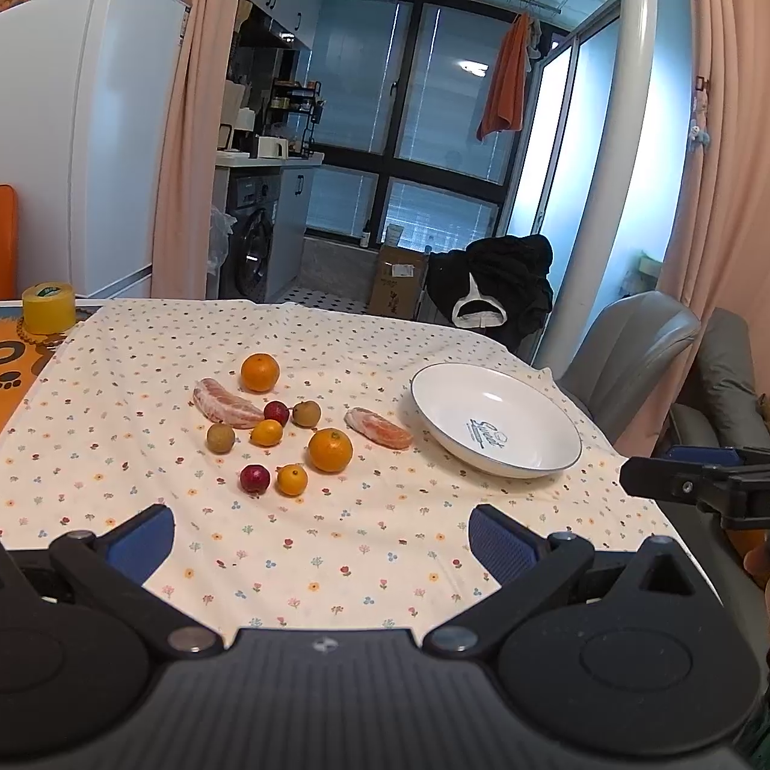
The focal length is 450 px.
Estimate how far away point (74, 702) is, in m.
0.041
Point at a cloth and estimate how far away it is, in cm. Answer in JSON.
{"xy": [509, 267], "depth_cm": 131.8}
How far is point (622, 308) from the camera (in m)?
1.181
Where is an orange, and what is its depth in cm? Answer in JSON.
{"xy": [329, 449], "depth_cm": 38.7}
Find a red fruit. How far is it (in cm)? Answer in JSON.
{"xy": [255, 479], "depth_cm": 35.1}
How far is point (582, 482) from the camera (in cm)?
44.8
